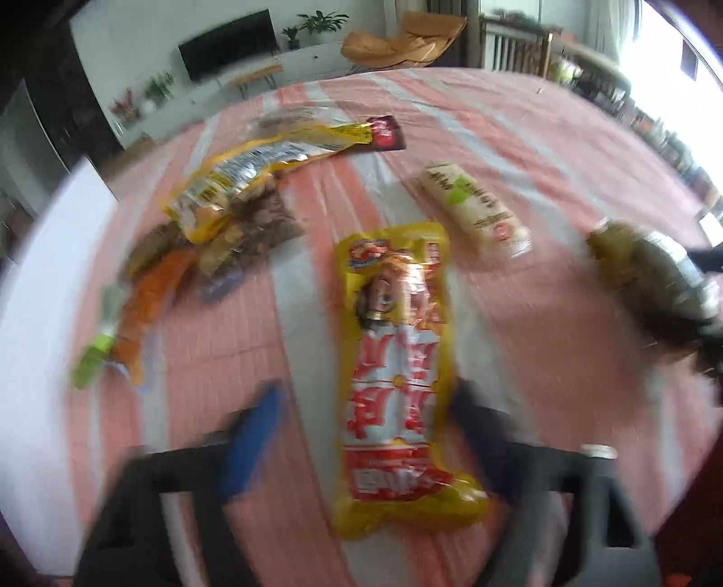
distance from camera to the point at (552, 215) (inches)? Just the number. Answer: 6.8
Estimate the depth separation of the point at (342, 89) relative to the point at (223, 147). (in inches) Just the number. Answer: 2.4
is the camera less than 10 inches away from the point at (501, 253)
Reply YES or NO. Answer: YES
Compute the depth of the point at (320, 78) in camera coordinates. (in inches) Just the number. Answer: 72.5
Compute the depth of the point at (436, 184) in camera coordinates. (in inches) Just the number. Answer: 7.2
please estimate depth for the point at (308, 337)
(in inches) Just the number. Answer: 5.7
